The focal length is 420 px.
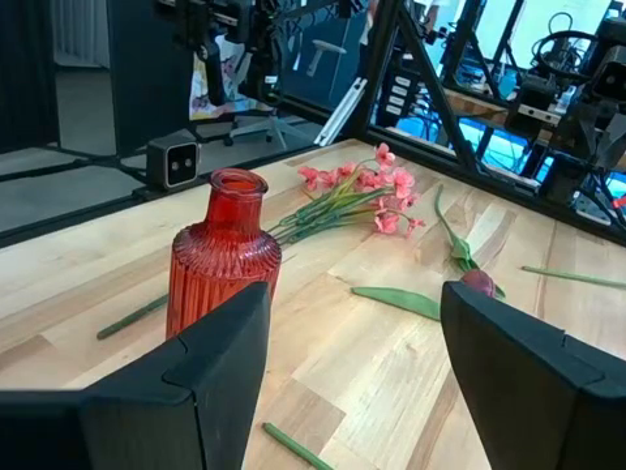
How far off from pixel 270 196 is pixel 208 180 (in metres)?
0.07

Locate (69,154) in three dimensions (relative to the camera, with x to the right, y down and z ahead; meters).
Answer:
(-1.319, -0.435, 2.331)

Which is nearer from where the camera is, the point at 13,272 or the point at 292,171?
the point at 13,272

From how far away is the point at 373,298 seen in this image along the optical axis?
14.60 inches

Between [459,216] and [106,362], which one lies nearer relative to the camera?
[106,362]

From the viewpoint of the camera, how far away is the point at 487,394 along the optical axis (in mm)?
84

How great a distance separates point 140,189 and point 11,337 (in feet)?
0.68

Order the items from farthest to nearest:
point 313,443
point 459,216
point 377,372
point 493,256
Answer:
point 459,216 > point 493,256 > point 377,372 > point 313,443

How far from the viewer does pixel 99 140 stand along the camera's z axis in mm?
2554

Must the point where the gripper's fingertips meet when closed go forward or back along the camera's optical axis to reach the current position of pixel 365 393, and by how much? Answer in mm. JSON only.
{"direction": "forward", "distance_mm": 169}

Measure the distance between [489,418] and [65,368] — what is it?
0.800ft

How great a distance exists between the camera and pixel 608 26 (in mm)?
477

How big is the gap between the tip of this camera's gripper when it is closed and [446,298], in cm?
2.0

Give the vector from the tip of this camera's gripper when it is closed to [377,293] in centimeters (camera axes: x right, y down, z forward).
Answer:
(4.3, 3.3, 26.6)

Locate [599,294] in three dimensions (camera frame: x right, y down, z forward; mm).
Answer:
(326, 68, 469)

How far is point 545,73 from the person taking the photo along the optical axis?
0.54 meters

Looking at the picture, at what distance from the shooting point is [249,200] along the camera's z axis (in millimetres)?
179

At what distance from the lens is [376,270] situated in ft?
1.35

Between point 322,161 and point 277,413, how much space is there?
1.486ft

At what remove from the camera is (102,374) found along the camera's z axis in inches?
9.79

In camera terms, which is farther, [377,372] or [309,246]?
[309,246]

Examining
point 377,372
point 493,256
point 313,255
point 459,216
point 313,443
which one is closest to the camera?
point 313,443

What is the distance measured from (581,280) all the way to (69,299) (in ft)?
1.72

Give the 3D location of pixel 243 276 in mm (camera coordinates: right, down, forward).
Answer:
(-31, 18, 190)

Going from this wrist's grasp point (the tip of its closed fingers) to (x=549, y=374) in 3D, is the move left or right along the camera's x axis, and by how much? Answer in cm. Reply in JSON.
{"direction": "right", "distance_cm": 2.3}

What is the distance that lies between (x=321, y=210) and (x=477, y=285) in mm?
178

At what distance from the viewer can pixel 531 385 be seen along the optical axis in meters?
0.07
